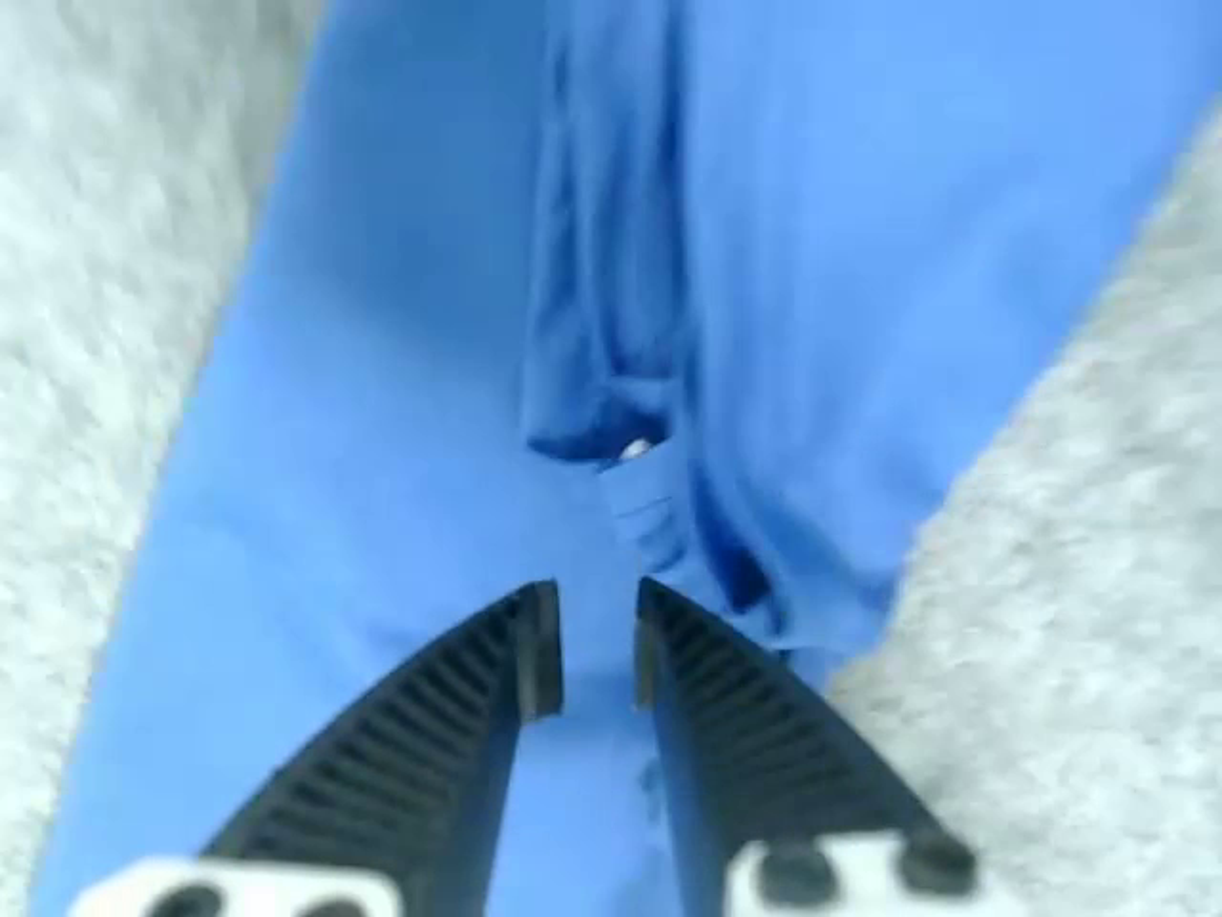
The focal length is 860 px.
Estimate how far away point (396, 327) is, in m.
0.16
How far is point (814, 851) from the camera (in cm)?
7.7
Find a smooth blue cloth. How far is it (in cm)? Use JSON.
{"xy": [816, 228], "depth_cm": 13.4}
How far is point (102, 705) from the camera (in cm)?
19.7
